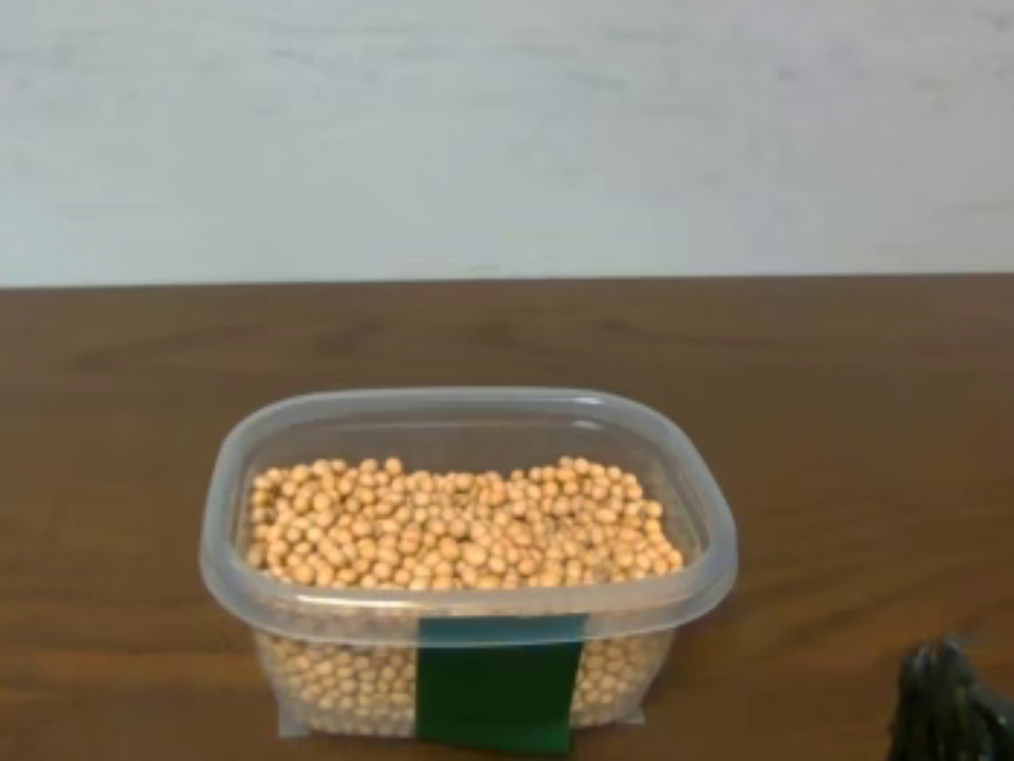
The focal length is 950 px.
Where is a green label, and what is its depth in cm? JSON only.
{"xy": [495, 692], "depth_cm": 27.1}
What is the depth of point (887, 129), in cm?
59.2
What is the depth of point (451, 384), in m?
0.501
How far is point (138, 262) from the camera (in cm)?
60.6
